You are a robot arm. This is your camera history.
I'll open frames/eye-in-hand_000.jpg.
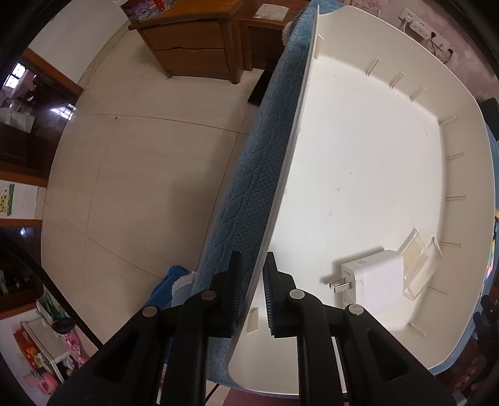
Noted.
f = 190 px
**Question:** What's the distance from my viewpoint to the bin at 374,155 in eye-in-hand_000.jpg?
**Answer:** 7.3 inches.

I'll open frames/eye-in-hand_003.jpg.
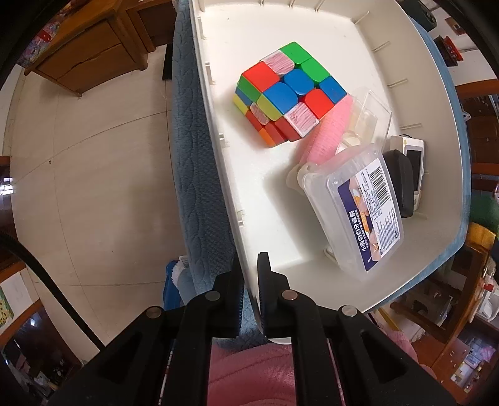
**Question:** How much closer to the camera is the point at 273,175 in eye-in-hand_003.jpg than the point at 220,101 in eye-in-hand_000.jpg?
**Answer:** 36.6 inches.

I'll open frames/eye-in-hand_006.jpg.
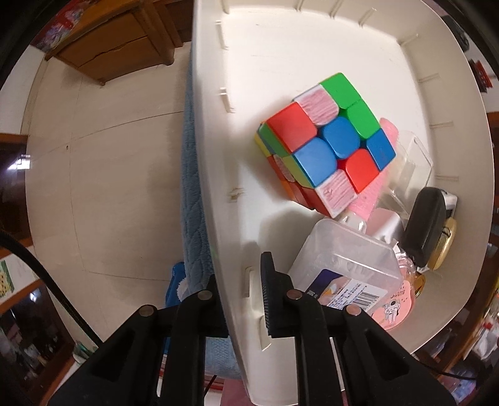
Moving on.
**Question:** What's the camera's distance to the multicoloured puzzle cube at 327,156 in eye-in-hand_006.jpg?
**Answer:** 3.7 inches.

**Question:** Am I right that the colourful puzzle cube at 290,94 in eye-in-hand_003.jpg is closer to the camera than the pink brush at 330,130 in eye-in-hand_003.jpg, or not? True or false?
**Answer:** True.

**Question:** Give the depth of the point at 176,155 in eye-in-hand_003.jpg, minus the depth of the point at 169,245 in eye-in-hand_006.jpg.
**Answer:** -30.6 inches.

